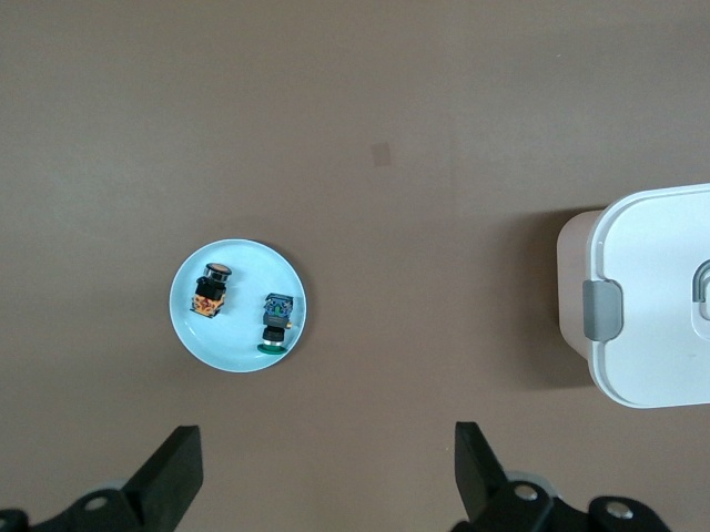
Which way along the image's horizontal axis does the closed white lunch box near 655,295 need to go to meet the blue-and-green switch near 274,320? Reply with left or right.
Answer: left
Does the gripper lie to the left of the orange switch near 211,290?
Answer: No.
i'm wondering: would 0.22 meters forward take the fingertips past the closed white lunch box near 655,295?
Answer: No.
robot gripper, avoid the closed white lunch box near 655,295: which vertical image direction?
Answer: down
